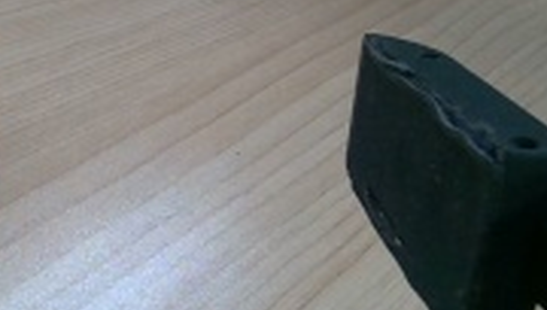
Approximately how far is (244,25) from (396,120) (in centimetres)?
17.5

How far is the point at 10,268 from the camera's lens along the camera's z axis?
17.0 cm

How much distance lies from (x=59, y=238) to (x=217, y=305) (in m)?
0.05

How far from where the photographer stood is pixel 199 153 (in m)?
0.22

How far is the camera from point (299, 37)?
0.891 feet

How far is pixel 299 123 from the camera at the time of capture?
24.0 centimetres

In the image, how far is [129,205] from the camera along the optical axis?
195mm

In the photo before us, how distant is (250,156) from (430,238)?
0.13 meters

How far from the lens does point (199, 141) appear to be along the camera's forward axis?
219 millimetres

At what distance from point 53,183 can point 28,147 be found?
15 mm

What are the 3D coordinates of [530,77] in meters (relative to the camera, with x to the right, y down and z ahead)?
(0.104, -0.033, 0.301)

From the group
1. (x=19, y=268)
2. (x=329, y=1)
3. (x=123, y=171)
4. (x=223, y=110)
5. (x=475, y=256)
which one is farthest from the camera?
(x=329, y=1)

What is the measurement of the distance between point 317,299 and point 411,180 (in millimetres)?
106

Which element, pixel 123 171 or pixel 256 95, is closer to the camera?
pixel 123 171

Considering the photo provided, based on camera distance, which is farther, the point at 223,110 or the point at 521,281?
the point at 223,110

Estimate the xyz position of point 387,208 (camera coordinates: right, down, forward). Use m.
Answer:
(0.016, 0.008, 0.104)

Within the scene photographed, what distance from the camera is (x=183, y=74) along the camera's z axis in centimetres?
23.7

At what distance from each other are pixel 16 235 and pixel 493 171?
0.14 metres

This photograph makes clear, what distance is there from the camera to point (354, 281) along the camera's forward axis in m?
0.20

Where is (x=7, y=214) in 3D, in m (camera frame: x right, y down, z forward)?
(-0.075, 0.017, 0.179)

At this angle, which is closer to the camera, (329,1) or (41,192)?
(41,192)

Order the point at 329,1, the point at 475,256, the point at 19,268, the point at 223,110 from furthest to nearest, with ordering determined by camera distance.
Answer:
the point at 329,1 → the point at 223,110 → the point at 19,268 → the point at 475,256

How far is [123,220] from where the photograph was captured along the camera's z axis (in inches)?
7.51
